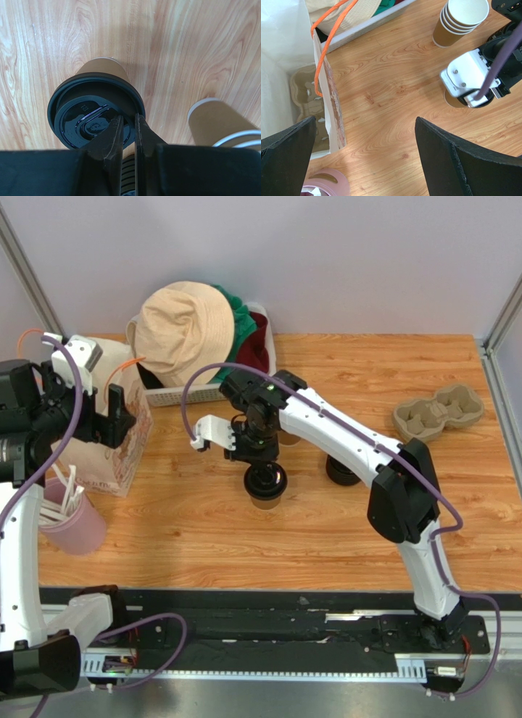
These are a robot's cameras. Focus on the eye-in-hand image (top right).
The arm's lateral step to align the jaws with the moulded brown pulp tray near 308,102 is 6 inches left.
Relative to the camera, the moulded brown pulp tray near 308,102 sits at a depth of 17 inches.
